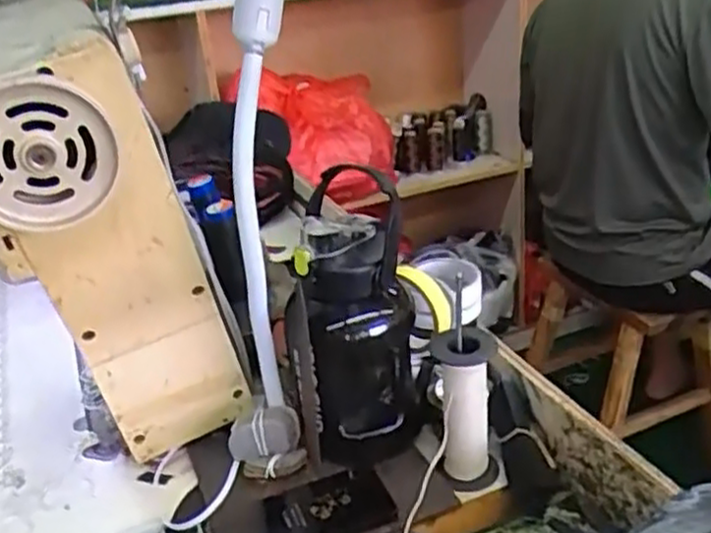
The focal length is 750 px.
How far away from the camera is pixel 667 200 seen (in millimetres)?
1430

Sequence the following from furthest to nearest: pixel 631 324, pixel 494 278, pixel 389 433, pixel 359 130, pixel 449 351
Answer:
pixel 494 278 > pixel 359 130 > pixel 631 324 > pixel 389 433 > pixel 449 351

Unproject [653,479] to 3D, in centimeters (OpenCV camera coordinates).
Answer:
(23.5, 16.8, 59.0)

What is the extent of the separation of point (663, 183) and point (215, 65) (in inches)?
38.52

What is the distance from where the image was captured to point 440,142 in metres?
2.167

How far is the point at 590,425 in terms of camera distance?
2.143ft

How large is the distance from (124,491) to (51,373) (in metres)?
0.360

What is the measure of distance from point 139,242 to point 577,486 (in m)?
0.452

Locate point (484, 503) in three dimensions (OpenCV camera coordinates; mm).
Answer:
(117, 216, 683)

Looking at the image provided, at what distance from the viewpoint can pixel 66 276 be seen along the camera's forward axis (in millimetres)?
642

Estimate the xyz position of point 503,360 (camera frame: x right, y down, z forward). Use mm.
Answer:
(144, 92, 734)

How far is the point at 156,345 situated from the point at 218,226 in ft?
0.473

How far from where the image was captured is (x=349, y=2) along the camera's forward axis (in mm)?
2430

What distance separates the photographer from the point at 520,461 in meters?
0.720

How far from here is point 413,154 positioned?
6.774 feet

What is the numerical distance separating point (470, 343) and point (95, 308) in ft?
1.094

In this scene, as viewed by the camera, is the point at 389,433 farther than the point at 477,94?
No

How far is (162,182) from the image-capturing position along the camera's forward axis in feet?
2.110

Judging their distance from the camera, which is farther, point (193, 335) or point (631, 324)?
point (631, 324)

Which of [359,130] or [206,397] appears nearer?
[206,397]

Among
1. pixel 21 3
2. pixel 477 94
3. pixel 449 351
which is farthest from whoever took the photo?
pixel 477 94

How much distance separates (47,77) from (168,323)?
248 millimetres

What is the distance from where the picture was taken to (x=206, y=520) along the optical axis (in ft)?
2.246
